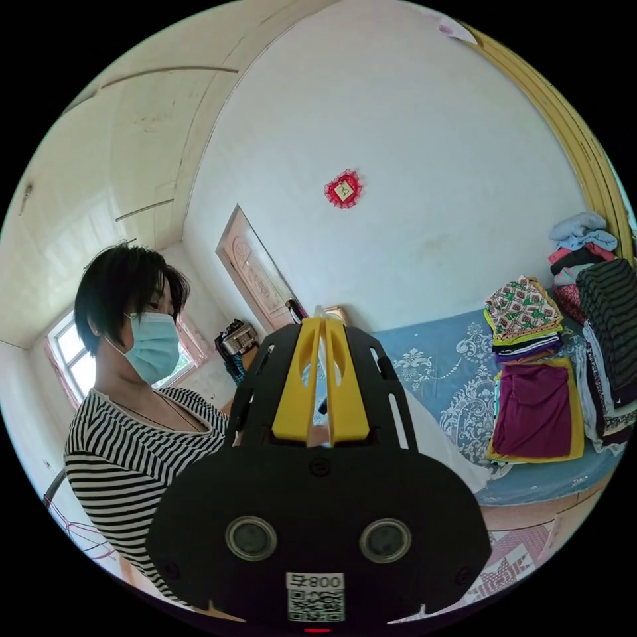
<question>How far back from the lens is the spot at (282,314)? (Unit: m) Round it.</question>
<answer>2.75 m</answer>
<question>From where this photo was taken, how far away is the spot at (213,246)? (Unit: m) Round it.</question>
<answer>2.74 m</answer>
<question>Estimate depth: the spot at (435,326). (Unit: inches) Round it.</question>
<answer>53 in</answer>
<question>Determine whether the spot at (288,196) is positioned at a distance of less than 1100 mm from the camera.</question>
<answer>nope</answer>
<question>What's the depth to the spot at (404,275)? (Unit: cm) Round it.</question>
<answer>138 cm</answer>
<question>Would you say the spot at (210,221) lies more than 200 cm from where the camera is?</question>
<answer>yep</answer>
